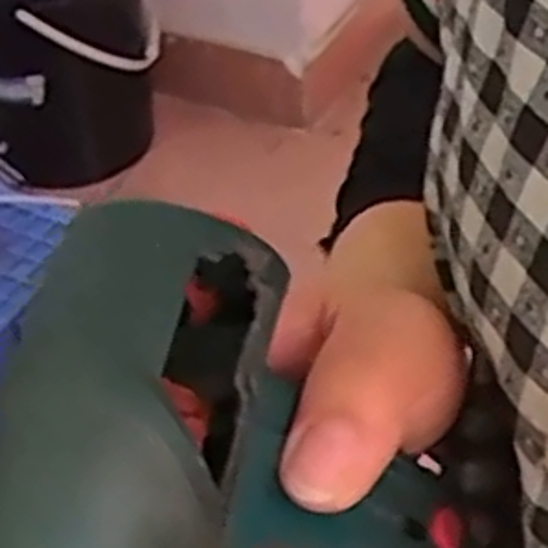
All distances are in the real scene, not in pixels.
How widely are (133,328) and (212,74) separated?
1.694m

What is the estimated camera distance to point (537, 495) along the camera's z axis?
0.740 ft

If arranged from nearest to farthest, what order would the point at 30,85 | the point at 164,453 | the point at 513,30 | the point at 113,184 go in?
the point at 164,453, the point at 513,30, the point at 30,85, the point at 113,184

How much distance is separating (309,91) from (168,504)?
172.6 centimetres

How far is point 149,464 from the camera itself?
17.5cm

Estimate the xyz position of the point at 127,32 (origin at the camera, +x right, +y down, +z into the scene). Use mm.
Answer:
(-221, -365, 1633)

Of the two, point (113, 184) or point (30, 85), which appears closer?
point (30, 85)

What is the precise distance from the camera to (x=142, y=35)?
1661mm

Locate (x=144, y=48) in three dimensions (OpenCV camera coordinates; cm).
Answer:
(-20.2, -35.1, 168.5)

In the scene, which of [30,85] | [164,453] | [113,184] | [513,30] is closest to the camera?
[164,453]

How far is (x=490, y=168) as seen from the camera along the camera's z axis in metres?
0.228

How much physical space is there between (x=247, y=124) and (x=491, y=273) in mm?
1640

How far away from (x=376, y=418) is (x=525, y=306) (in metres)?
0.037

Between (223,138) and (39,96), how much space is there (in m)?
0.356

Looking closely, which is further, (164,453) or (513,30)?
(513,30)

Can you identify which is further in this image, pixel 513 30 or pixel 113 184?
pixel 113 184

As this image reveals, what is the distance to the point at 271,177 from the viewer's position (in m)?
1.830

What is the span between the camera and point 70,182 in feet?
5.735

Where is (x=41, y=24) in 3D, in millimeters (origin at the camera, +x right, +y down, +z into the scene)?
(-323, -346, 1500)

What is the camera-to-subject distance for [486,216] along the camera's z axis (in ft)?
0.755

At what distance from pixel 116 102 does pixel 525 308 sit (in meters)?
1.547

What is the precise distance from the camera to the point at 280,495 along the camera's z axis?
208 millimetres

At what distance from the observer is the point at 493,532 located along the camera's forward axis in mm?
310
